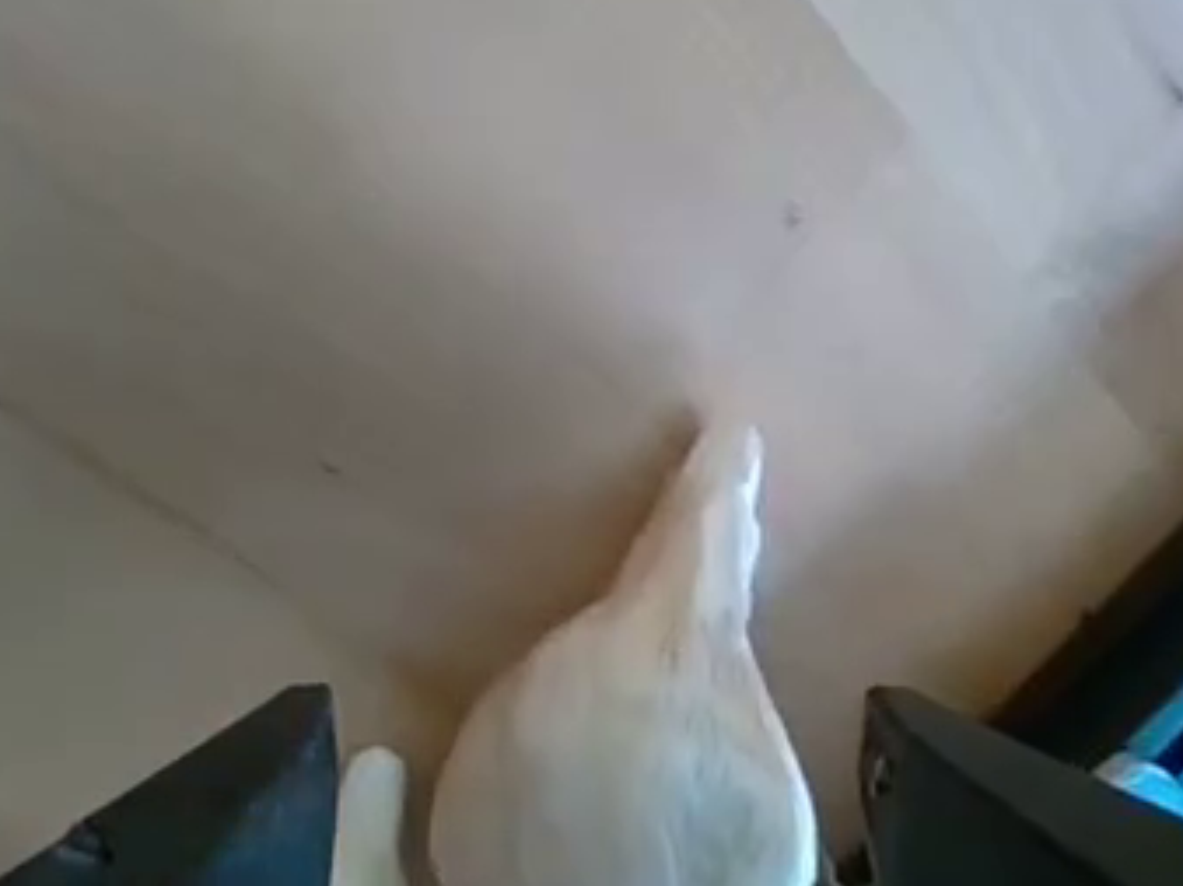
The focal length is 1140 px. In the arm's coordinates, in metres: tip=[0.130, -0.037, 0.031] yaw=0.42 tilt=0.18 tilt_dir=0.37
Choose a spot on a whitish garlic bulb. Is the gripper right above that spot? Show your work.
Whitish garlic bulb: at (621, 817)
Spot straight below the gripper: (557, 616)
Offset right in the image ~ 0.003 m
Offset up in the image ~ -0.017 m
Image right, in the arm's axes = (cos(yaw), sin(yaw)) = (cos(0.42), sin(0.42)) = (0.913, 0.408)
Image up, in the arm's axes = (-sin(yaw), cos(yaw)) = (-0.408, 0.913)
Move = offset right * image right + offset up * image up = 0.003 * (0.913, 0.408) + (-0.017) * (-0.408, 0.913) = (0.010, -0.014) m
Target = tip + move = (0.130, -0.037) + (0.010, -0.014) = (0.140, -0.051) m
Length of the move = sqrt(0.010**2 + (-0.014)**2) = 0.017 m
Lined up (within 0.02 m)? 0.017 < 0.02, so yes
